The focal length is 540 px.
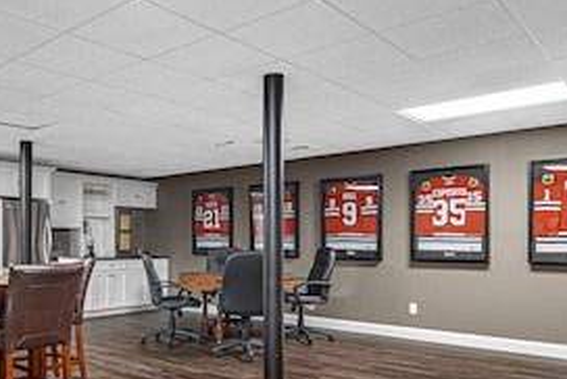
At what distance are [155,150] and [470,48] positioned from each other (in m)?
4.17

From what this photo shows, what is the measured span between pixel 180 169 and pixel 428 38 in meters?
5.74

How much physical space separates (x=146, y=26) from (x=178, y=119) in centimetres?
222

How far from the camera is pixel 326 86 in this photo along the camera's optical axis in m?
4.33

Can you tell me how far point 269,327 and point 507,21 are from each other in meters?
2.30

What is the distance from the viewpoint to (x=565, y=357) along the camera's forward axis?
19.3ft

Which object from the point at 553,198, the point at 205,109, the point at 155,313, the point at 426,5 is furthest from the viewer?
the point at 155,313

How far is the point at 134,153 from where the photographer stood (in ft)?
22.6

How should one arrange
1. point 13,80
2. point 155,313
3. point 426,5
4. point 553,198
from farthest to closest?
point 155,313 → point 553,198 → point 13,80 → point 426,5

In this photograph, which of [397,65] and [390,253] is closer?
[397,65]

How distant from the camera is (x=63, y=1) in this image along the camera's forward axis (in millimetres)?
2591

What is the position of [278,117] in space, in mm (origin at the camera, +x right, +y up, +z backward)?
(-83, 491, -3927)

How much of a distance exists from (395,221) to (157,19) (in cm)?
483

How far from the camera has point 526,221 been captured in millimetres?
6290

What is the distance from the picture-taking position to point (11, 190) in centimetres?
682

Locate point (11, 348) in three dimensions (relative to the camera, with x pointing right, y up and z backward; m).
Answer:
(-1.60, -0.93, -2.85)

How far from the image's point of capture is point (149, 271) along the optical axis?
5.92 meters

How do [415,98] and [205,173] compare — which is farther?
[205,173]

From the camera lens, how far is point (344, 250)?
7.33 meters

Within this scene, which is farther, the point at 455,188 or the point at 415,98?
the point at 455,188

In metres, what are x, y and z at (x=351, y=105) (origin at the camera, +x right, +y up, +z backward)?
(0.51, 0.70, -4.94)

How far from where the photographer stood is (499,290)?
6.32 meters

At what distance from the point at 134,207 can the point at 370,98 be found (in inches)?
223
